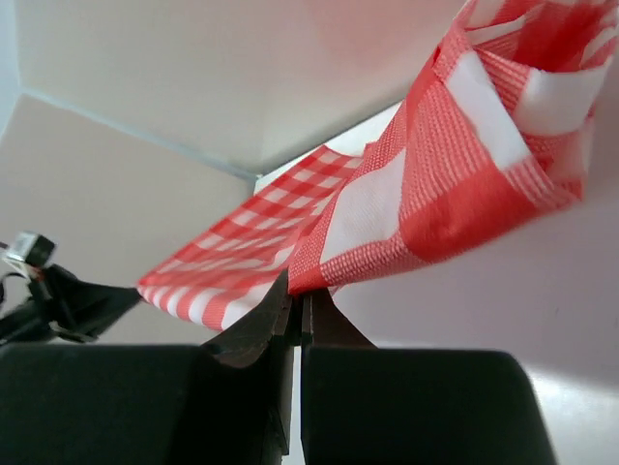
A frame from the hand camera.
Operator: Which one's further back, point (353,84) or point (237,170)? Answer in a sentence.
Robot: Between point (353,84) and point (237,170), the greater distance from the camera belongs to point (237,170).
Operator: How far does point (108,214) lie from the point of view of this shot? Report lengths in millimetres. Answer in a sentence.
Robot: Point (108,214) is at a depth of 840mm.
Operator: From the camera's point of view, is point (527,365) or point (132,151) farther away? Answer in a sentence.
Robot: Between point (132,151) and point (527,365), the greater distance from the camera belongs to point (132,151).
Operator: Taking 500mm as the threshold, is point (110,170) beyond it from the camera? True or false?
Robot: True.
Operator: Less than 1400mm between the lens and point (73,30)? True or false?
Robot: True.
